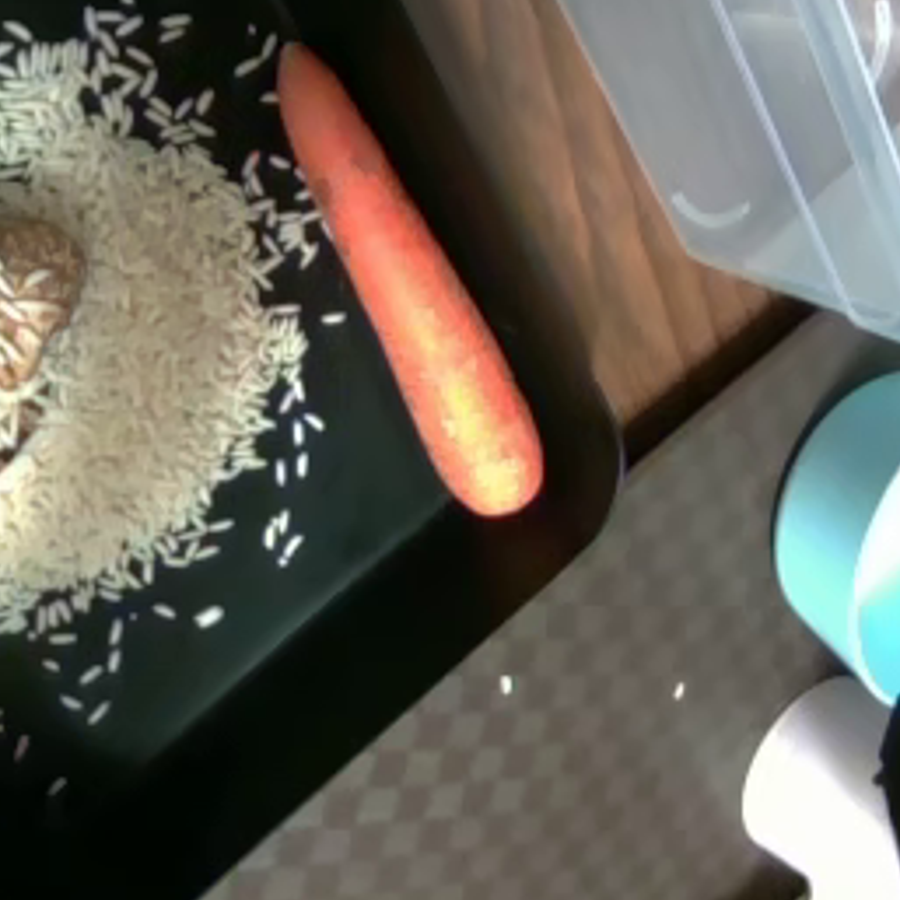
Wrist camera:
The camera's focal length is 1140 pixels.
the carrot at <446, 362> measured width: 2.2 cm
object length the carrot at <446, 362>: 13.2 cm
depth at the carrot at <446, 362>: 28.7 cm
